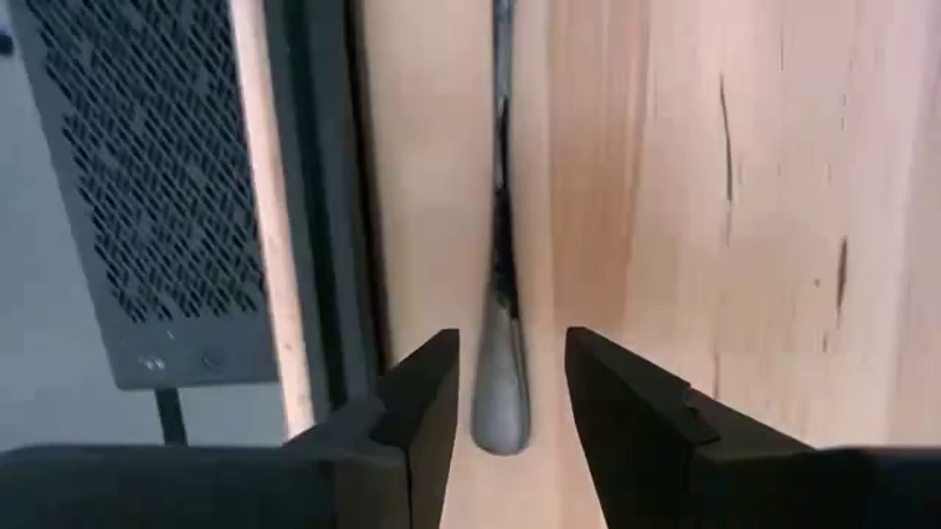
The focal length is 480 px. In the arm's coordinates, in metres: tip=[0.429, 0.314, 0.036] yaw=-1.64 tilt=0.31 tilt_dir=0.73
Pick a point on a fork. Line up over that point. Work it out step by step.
Fork: pixel (500, 397)
Going straight down, the gripper lands at: (532, 321)
Gap right in the image ~ -0.009 m
Gap up in the image ~ -0.025 m
Image right, in the arm's axes = (cos(yaw), sin(yaw)) = (cos(-1.64), sin(-1.64)) = (-0.069, -0.998)
Image up, in the arm's axes = (-sin(yaw), cos(yaw)) = (0.998, -0.069)
Move = gap right * image right + gap up * image up = -0.009 * (-0.069, -0.998) + (-0.025) * (0.998, -0.069) = (-0.024, 0.011) m
Goal = tip + move = (0.429, 0.314) + (-0.024, 0.011) = (0.405, 0.325) m
Distance to move = sqrt((-0.024)**2 + 0.011**2) = 0.026 m
Already lined up (within 0.02 m)? 0.026 >= 0.02, so no
